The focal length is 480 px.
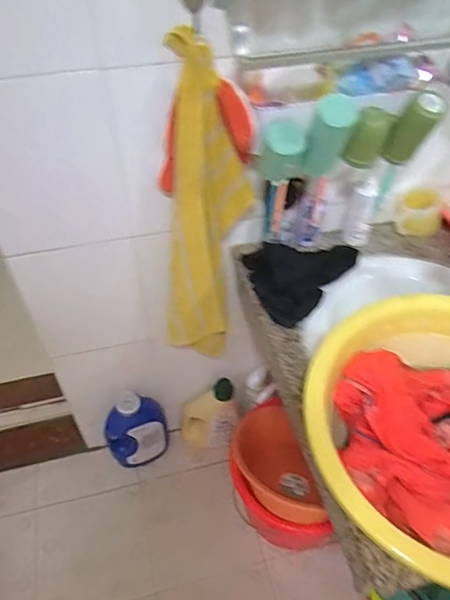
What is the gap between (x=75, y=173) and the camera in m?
0.89

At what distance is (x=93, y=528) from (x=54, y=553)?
118 millimetres

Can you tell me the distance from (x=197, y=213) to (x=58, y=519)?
1.06 meters

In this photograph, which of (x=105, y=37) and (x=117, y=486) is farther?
(x=117, y=486)

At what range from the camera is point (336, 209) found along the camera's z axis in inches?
41.86

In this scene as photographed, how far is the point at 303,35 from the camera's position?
2.510ft

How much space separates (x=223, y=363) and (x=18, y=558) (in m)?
0.79

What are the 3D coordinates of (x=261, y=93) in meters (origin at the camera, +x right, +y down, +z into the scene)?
(0.062, -0.346, 0.809)

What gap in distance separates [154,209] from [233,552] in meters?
0.96

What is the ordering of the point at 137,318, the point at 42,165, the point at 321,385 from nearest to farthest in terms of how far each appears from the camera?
1. the point at 321,385
2. the point at 42,165
3. the point at 137,318

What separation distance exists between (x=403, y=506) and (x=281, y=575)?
0.86 m

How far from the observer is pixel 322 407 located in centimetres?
62.1

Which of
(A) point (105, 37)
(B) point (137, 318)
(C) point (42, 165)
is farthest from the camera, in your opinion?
(B) point (137, 318)

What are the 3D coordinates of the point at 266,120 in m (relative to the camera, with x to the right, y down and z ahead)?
(0.066, -0.286, 0.765)

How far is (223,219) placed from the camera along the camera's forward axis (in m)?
0.94

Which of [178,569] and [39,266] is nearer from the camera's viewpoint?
[39,266]

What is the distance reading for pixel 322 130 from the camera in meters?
0.74

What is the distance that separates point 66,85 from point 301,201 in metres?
0.50

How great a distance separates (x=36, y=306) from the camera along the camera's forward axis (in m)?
1.14

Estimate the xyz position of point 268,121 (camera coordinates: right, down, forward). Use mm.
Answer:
(69, -283, 764)

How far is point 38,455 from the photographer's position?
1.52 meters

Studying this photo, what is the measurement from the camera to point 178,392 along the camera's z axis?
1463 millimetres

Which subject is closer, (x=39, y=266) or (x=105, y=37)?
(x=105, y=37)
